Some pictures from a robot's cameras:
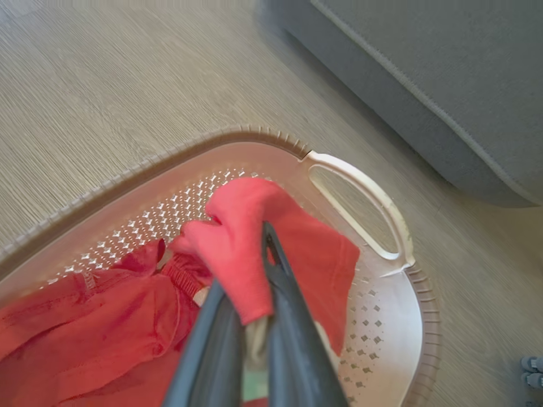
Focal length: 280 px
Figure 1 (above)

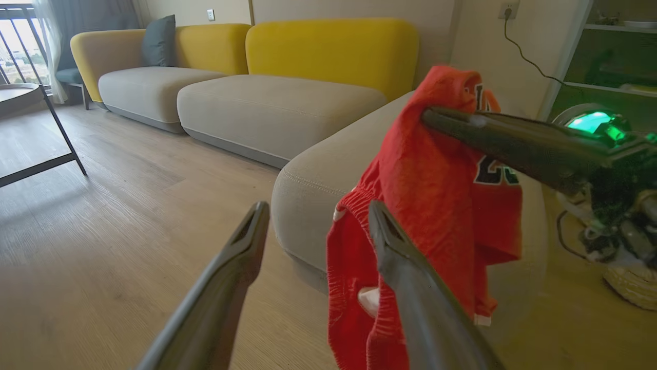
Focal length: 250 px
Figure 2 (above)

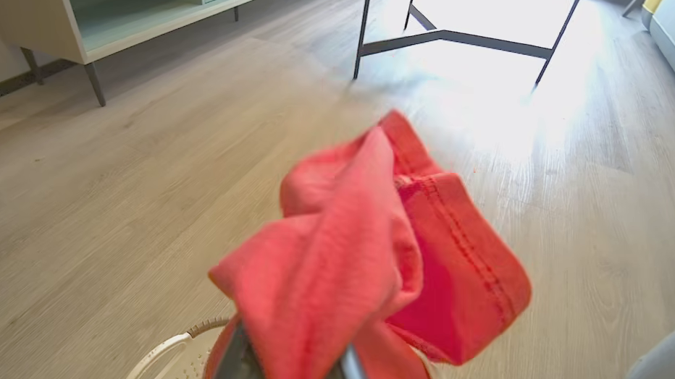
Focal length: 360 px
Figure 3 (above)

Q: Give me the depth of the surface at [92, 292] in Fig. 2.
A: 0.691 m
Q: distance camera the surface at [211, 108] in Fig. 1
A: 0.383 m
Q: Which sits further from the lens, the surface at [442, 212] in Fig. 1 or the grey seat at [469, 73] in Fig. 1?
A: The surface at [442, 212] in Fig. 1
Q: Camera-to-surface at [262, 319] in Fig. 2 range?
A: 0.626 m
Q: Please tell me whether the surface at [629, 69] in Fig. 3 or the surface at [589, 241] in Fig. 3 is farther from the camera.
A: The surface at [629, 69] in Fig. 3
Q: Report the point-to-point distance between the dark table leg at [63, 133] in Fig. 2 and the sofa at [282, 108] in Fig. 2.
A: 1.072 m
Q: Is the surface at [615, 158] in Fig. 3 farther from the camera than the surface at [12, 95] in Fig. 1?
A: Yes
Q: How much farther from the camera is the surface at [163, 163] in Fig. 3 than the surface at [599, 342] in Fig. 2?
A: 0.341 m
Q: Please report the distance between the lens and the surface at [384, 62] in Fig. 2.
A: 1.232 m
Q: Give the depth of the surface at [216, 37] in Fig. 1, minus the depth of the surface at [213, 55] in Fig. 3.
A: -1.015 m
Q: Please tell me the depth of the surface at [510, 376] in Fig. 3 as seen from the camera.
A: 0.575 m
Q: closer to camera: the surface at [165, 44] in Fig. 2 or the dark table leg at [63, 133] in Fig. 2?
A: The dark table leg at [63, 133] in Fig. 2
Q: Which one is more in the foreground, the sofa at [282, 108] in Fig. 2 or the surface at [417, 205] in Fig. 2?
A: The surface at [417, 205] in Fig. 2
